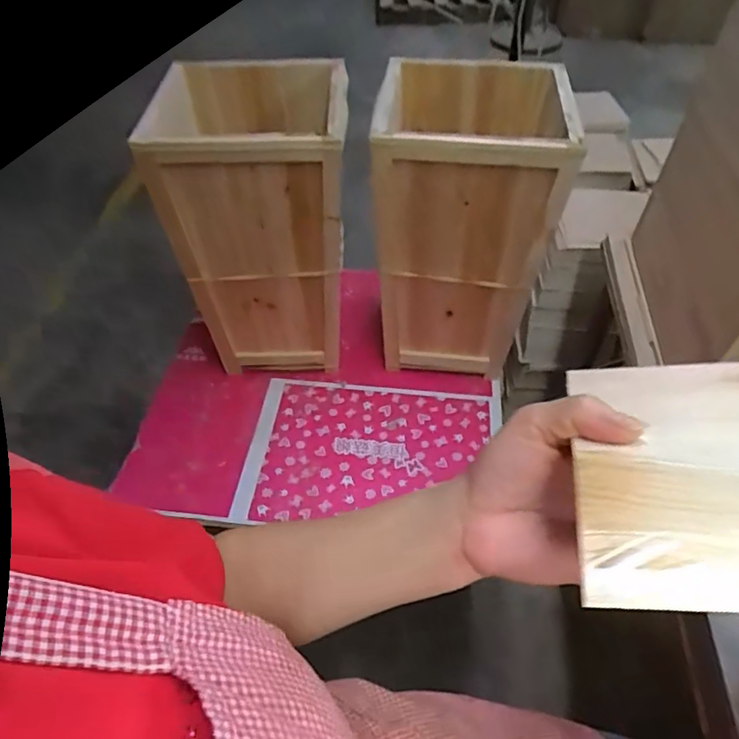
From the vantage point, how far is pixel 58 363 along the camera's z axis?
153.0 cm

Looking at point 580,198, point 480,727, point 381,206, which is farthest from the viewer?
point 580,198

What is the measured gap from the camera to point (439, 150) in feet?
2.09

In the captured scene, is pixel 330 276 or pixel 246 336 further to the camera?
pixel 246 336

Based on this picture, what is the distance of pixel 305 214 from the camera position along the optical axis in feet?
2.50

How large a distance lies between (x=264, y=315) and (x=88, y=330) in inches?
36.11

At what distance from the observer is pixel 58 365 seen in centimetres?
152.9

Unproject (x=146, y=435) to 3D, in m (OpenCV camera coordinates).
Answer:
(-0.371, 0.110, 0.900)

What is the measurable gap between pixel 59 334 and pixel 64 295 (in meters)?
0.32

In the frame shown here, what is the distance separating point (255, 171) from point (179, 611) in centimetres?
57.7

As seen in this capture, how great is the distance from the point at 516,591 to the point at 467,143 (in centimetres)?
85.0

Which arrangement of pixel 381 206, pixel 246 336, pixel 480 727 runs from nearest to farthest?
pixel 480 727 → pixel 381 206 → pixel 246 336

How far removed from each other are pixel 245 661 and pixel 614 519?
6.95 inches

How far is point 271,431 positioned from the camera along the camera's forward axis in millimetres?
911

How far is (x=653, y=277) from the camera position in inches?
30.83

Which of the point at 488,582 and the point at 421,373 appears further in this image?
the point at 488,582

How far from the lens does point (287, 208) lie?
759 millimetres

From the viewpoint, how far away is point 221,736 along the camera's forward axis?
7.98 inches

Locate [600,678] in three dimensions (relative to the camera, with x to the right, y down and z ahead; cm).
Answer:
(44.0, 58.9, 103.1)

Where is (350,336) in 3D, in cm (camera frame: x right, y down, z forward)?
(-3.6, -6.3, 105.0)

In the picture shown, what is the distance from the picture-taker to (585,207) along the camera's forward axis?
100.4 cm

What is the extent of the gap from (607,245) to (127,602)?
815 millimetres
